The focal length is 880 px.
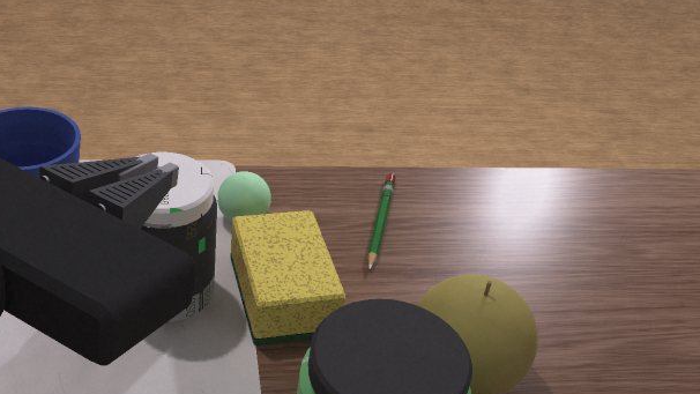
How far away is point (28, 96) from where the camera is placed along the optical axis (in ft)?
6.712

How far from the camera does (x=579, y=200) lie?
2.428 ft

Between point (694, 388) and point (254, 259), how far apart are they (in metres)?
0.303

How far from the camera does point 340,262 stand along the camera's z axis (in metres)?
0.640

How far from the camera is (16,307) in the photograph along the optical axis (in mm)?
349

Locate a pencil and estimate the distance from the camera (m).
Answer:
(381, 220), 0.674 m

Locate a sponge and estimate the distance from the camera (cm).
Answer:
(283, 275), 56.5 cm

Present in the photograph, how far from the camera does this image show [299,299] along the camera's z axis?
1.804ft

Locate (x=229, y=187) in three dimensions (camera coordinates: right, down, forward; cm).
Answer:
(-8.8, -0.7, 63.7)

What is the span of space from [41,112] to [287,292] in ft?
0.673

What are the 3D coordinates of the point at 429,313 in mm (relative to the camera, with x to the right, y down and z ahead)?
(38, 57, 426)

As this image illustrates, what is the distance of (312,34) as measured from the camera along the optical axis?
246.8 cm

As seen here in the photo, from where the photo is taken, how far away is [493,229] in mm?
694

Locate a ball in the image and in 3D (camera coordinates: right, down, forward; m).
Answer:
(244, 195), at (-0.076, -0.001, 0.634)

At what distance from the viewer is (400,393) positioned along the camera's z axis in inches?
15.12

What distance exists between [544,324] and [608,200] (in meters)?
0.175
